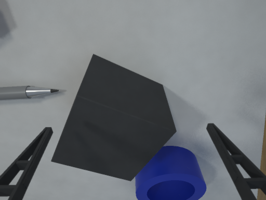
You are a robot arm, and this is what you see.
The along-axis distance from the fingertips to the box at pixel (115, 122) works out to 21 mm.
To be level with the roll of tape at pixel (168, 170), the gripper must still advance 60 mm.
With respect to the fingers, the marker at pixel (23, 92) is located on the left.
Relative to my fingers, the roll of tape at pixel (168, 170) is on my right.
Ignoring sideways offset, the marker at pixel (23, 92) is ahead of the fingertips along the gripper's axis by 86 mm.
